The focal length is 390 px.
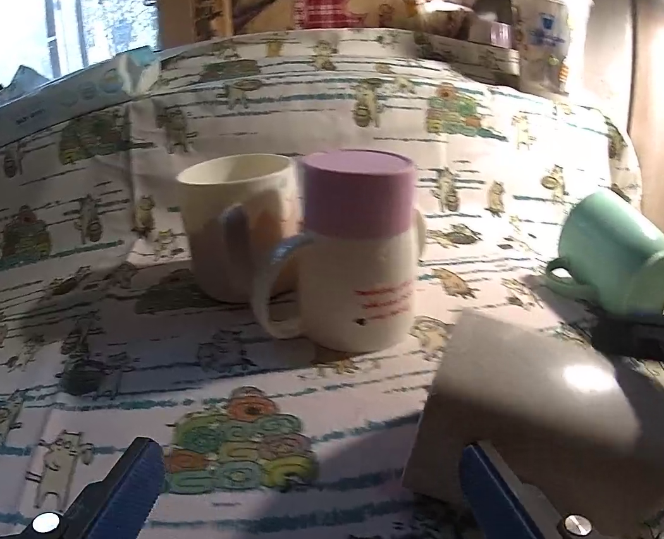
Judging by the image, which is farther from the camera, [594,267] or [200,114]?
[200,114]

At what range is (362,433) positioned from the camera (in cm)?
17.5

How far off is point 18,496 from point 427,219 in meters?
0.422

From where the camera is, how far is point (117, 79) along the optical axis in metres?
0.315

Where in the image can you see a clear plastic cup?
[548, 36]

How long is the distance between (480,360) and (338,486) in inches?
3.31

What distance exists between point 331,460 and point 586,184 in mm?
503

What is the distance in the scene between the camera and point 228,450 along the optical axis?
165mm

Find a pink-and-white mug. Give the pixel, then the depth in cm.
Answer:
(358,248), 20.2 cm

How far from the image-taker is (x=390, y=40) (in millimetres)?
489

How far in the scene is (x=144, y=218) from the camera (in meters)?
0.368

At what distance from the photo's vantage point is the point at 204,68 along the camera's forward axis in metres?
0.427

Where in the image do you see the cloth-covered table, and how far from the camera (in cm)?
(248, 405), 19.0 cm

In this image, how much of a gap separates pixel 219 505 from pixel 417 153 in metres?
0.380

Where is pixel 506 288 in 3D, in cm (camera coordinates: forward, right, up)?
(29.2, 14.0, -1.1)

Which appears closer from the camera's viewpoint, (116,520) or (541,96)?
(116,520)

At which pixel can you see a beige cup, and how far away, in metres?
(545, 424), 0.102 metres

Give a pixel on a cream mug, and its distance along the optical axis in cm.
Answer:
(235, 222), 21.1 cm

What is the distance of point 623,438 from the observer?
0.305 ft

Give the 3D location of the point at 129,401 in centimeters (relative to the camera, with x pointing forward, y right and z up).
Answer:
(18.9, -11.5, -7.1)

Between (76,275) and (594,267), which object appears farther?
(76,275)

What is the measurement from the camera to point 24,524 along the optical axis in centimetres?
11.2
